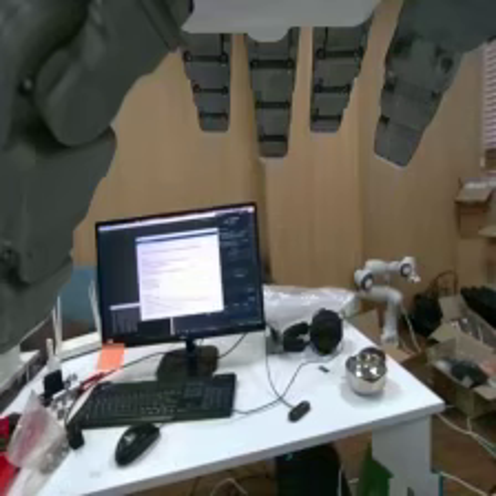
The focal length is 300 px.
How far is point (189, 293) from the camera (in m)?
1.01
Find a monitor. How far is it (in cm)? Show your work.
Pixel: (184, 277)
Endpoints: (101, 299), (260, 286)
Size in the image = √((260 − 101)² + (299 − 286)²) = 160 px
True size ≈ 53.1 cm
Distance from the camera = focal length × true size ÷ size in the image = 300 × 53.1 ÷ 160 = 99.6 cm
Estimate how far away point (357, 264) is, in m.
2.68
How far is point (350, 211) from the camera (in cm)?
264.0
